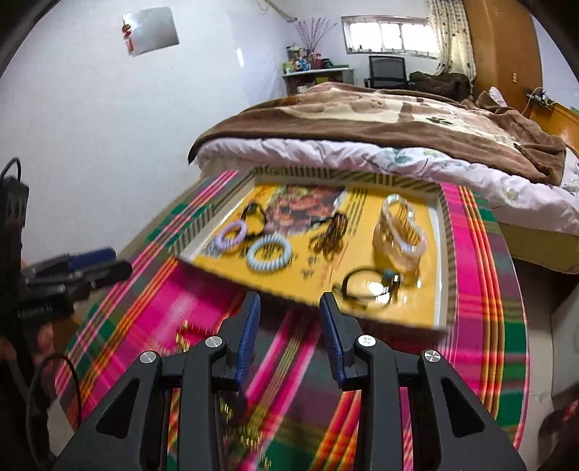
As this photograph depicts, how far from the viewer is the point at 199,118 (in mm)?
1397

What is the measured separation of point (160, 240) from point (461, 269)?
1.491 feet

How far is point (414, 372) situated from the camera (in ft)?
0.202

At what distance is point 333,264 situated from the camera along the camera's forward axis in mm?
241

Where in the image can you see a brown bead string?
[329,236]

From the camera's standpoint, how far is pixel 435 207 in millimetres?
276

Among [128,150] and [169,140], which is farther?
[169,140]

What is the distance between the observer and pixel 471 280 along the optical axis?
185 millimetres

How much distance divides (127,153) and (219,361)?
1445 mm

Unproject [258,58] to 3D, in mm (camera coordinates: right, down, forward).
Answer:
(-301, -1871, 1674)

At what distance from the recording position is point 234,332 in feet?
0.275

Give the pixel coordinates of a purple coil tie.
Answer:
(231,237)

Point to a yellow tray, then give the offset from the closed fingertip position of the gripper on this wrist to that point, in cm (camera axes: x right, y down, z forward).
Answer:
(443, 225), offset (19.4, -5.9, 10.0)

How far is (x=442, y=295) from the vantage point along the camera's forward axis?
0.595ft

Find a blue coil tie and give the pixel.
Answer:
(269,252)

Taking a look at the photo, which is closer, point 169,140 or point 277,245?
point 277,245

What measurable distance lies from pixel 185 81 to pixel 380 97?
53.25 inches

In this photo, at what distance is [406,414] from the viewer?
0.119 metres

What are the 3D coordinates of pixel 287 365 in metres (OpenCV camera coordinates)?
(-0.001, 0.107, 0.175)

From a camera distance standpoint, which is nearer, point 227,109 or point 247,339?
point 247,339

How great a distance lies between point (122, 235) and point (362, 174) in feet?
4.535
